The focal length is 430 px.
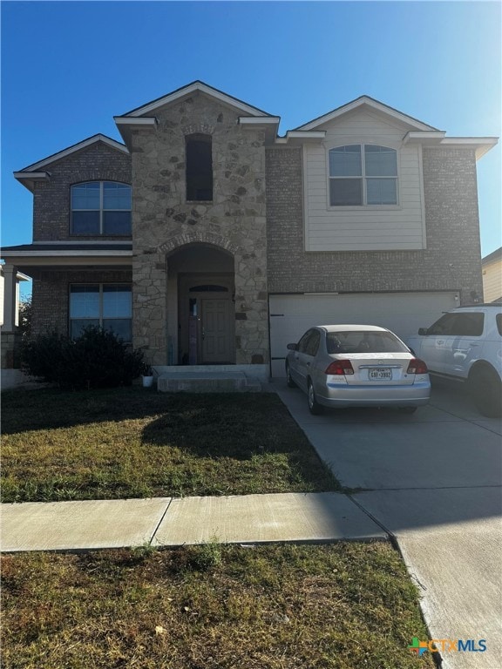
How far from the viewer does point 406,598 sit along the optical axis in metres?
2.61

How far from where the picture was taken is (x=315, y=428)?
6.62m

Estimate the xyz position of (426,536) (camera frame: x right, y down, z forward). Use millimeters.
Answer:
(1372, 1576, 3365)

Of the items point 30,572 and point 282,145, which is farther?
point 282,145

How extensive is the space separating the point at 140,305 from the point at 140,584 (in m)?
9.44

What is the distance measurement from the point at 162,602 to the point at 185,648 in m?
0.40

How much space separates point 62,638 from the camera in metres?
2.28

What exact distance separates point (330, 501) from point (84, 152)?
14.6 m

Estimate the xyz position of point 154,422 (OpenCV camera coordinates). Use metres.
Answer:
(-1.58, 1.44, 7.08)

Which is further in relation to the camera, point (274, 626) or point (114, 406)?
point (114, 406)

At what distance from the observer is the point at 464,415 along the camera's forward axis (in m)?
7.39

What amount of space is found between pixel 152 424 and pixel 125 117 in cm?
890

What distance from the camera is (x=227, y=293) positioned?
14719mm

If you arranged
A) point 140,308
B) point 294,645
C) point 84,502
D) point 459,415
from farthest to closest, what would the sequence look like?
point 140,308
point 459,415
point 84,502
point 294,645

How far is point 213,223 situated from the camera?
38.8 ft

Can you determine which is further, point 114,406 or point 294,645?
point 114,406

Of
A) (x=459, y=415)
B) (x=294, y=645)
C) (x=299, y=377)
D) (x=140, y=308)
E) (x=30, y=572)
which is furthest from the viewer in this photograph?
(x=140, y=308)

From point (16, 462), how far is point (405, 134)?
12.8 m

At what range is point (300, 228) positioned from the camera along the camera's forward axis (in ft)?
41.0

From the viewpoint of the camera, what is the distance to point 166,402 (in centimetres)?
854

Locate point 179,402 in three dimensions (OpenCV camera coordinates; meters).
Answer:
(-1.41, 1.34, 8.57)

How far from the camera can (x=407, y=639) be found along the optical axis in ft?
7.52

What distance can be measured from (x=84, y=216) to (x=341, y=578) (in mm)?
14348
